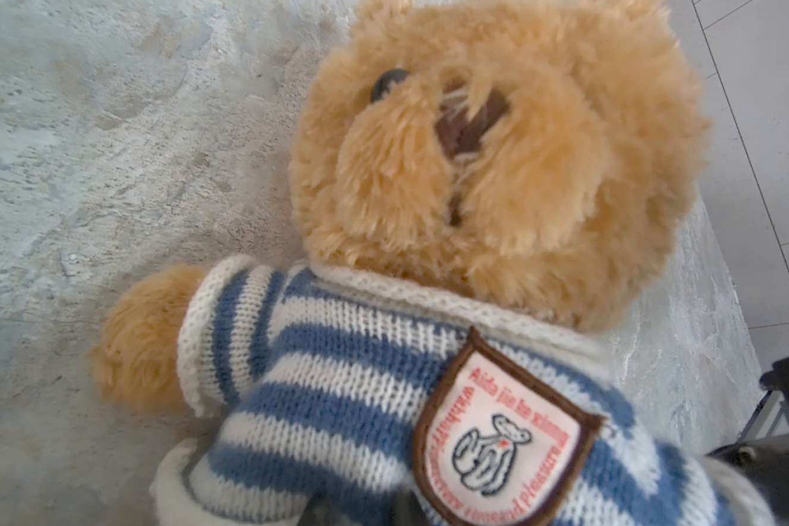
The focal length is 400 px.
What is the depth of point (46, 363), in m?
0.126
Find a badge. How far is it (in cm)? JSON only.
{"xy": [504, 441], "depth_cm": 8.3}
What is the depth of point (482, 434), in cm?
8.3
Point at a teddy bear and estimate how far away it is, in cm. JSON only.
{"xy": [500, 142], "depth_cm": 8.6}
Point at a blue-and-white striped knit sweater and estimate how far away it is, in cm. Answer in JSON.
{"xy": [322, 349], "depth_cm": 9.5}
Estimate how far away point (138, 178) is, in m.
0.152
